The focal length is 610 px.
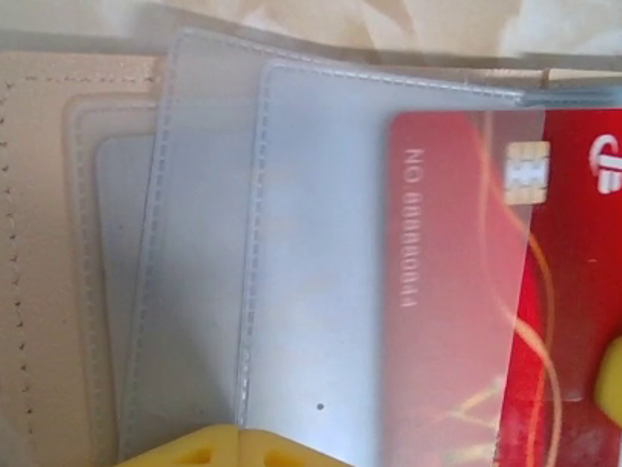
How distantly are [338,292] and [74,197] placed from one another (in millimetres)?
44

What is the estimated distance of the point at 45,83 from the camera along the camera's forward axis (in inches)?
3.06

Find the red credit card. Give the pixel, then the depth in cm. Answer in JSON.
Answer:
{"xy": [588, 278], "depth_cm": 12.1}

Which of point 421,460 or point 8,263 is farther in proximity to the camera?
point 421,460

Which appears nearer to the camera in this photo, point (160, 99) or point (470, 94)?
point (160, 99)

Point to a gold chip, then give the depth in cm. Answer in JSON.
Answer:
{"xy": [524, 178], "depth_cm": 11.1}

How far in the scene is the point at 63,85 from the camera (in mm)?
79

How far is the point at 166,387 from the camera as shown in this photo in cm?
8.7

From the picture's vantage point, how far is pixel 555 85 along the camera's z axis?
0.130 metres

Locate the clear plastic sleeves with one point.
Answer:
(205, 251)

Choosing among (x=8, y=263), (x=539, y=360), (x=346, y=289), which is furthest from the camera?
(x=539, y=360)

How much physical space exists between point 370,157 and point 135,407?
5.3 centimetres

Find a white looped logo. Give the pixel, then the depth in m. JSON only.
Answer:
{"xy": [612, 158], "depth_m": 0.119}

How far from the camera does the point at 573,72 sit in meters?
0.133

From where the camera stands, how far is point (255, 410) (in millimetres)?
94

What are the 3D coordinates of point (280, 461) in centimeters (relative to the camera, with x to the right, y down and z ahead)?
(-0.4, 3.0, 8.0)

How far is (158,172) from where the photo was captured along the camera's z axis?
0.084 metres

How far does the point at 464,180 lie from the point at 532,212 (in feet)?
0.052

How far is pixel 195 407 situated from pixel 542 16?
10.2 cm

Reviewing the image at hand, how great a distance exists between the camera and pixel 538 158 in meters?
0.112

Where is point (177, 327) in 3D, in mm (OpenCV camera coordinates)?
(-20, 14, 87)
